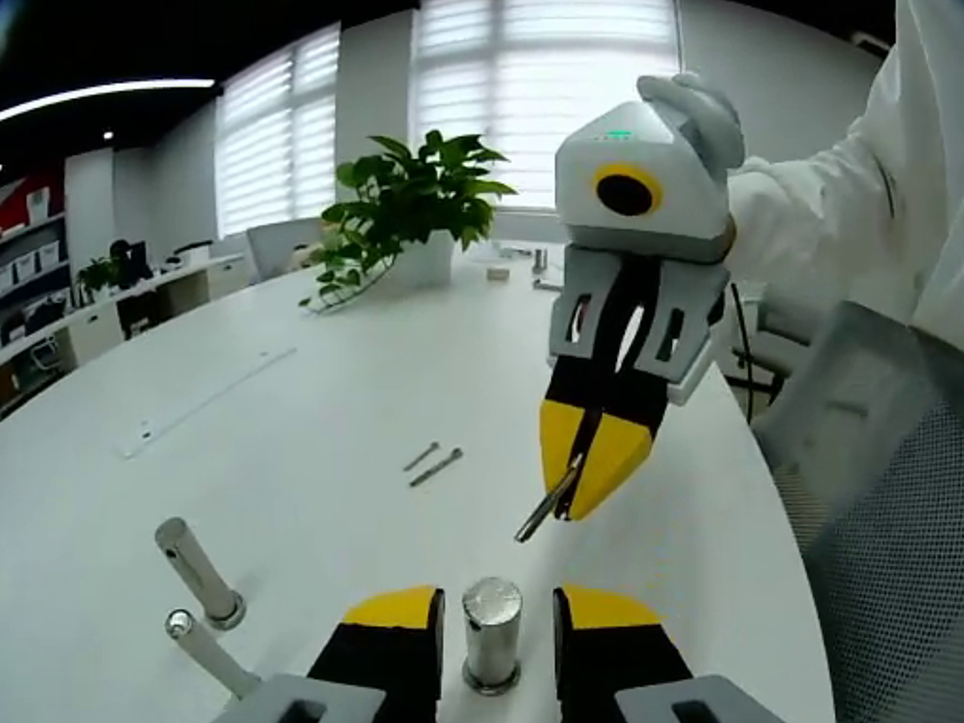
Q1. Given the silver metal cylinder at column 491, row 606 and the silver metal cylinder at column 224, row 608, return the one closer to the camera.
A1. the silver metal cylinder at column 491, row 606

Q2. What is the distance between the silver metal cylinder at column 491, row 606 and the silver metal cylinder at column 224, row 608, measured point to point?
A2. approx. 14.9 cm

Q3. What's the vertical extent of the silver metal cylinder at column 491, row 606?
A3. approx. 6.5 cm

